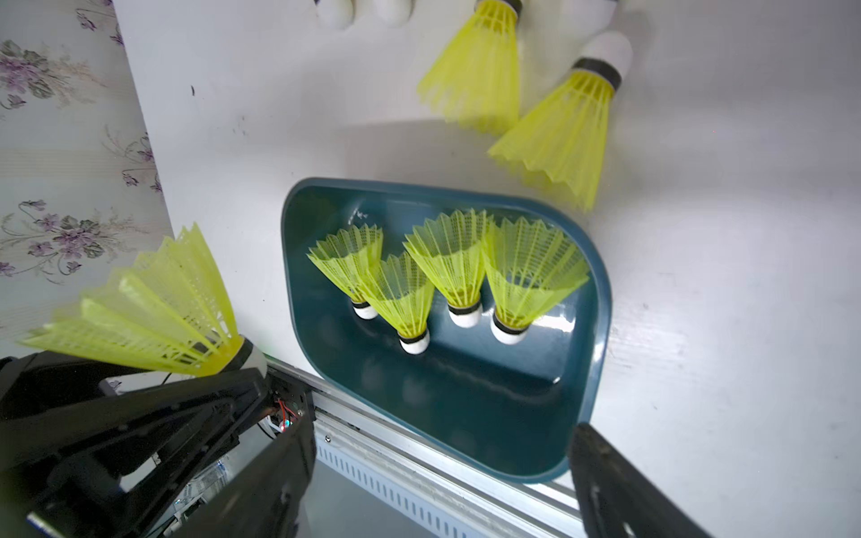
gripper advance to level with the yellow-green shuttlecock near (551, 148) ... 8.9 centimeters.
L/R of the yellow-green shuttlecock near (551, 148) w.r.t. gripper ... Right.
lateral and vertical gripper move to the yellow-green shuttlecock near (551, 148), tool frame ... Right by 5.6 centimeters and up by 7.1 centimeters.
